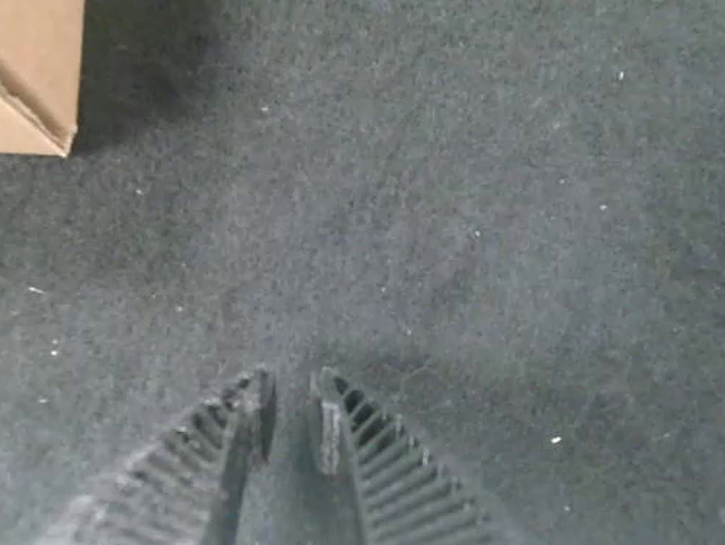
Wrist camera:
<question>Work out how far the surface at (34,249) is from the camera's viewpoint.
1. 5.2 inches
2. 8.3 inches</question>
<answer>1</answer>
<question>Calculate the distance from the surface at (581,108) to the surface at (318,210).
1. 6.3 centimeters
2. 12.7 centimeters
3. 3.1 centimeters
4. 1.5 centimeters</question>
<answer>1</answer>
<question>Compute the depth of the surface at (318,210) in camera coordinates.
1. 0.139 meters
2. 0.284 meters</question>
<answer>1</answer>
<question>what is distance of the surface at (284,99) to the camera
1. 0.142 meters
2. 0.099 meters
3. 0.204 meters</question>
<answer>1</answer>
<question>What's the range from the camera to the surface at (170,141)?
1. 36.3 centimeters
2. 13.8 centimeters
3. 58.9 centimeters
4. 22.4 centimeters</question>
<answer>2</answer>
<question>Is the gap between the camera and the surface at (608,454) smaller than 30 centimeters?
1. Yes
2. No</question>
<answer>1</answer>
